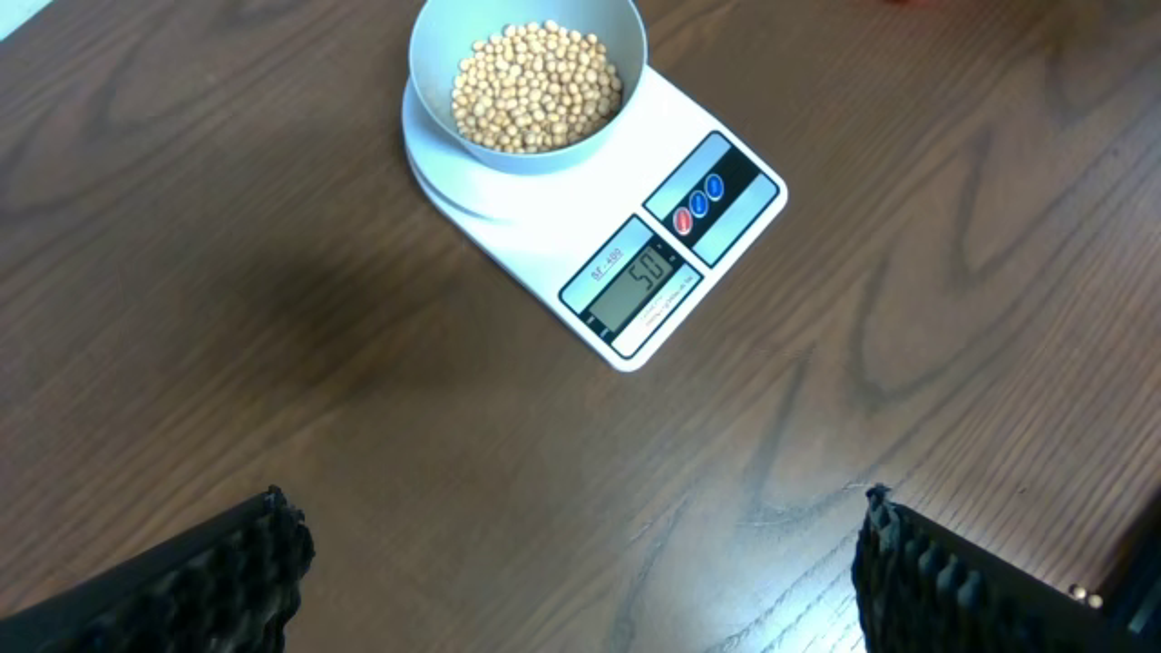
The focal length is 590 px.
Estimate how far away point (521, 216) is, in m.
0.330
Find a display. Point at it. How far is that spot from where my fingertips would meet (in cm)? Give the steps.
Where the fingertips would meet: pixel (579, 536), depth ≈ 9.5 cm
Display: pixel (646, 272), depth ≈ 34.0 cm
Forward = object depth − fingertip depth = 34.0 − 9.5 = 24.5 cm
Right of the fingertips ≈ 3.6 cm
Down from the fingertips ≈ -6.5 cm
Total distance = √(forward² + right² + down²) = √(24.5² + 3.6² + (-6.5)²) = 25.6 cm
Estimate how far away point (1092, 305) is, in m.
0.356
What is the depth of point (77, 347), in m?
0.348
